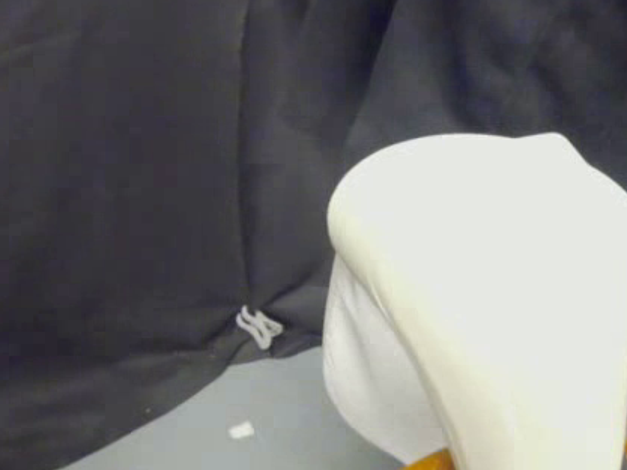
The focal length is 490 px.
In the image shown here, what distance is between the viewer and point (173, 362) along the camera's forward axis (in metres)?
1.148

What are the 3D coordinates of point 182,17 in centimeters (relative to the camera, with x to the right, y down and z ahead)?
(-27.2, -39.5, 71.6)

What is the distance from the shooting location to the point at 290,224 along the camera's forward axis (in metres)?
1.034

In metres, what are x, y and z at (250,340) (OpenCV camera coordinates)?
(-0.181, 0.296, 1.233)

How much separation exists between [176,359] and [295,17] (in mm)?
895

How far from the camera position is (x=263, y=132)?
0.899 metres

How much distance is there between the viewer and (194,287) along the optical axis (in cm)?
107.8

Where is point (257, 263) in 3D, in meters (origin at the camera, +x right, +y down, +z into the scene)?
(-0.130, 0.070, 1.100)

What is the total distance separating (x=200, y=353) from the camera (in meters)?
1.185

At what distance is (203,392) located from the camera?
43.79 inches

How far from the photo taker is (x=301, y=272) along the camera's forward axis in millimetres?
1128

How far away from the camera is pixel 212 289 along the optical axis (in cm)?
110.3

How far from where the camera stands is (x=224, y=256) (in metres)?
1.060
